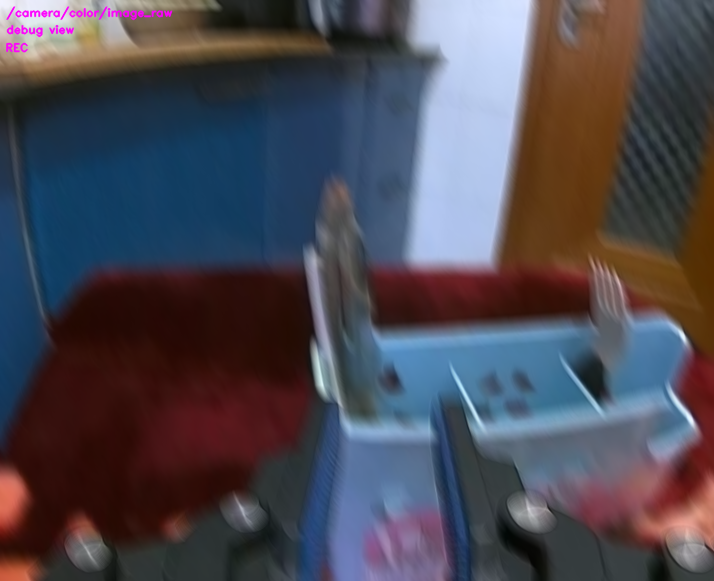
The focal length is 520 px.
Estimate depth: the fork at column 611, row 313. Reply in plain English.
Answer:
The fork at column 611, row 313 lies at roughly 22.8cm from the camera.
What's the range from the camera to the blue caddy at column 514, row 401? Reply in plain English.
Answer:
The range from the camera to the blue caddy at column 514, row 401 is 25.7cm.
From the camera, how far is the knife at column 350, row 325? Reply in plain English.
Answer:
The camera is separated from the knife at column 350, row 325 by 21.7cm.
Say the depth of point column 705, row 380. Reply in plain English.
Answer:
As far as I can tell, point column 705, row 380 is 35.7cm from the camera.
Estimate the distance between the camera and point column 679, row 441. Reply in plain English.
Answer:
Measured from the camera, point column 679, row 441 is 21.6cm away.
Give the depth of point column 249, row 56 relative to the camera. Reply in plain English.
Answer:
From the viewpoint of this photo, point column 249, row 56 is 74.8cm away.
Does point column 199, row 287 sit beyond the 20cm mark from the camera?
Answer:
Yes.
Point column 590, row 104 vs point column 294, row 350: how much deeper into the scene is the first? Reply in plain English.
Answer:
In this image, point column 590, row 104 is behind point column 294, row 350 by roughly 88.4cm.
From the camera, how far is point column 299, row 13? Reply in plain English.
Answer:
The distance between the lens and point column 299, row 13 is 103.2cm.
